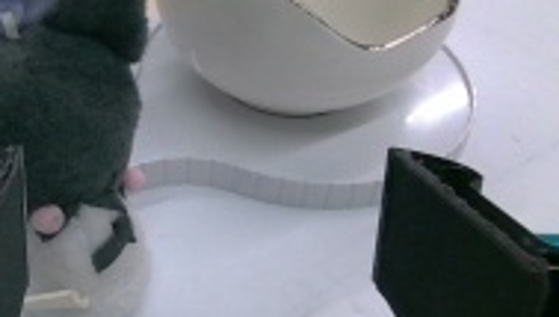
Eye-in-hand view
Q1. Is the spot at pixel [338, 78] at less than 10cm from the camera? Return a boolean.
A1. false

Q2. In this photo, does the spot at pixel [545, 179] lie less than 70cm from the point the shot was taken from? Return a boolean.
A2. true

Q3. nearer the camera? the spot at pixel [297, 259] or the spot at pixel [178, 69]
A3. the spot at pixel [297, 259]

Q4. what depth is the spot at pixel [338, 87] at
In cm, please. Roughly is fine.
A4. 27cm

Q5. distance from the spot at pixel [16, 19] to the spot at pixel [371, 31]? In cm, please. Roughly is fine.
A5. 20cm

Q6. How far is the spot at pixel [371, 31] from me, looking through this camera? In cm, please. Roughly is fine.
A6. 34cm

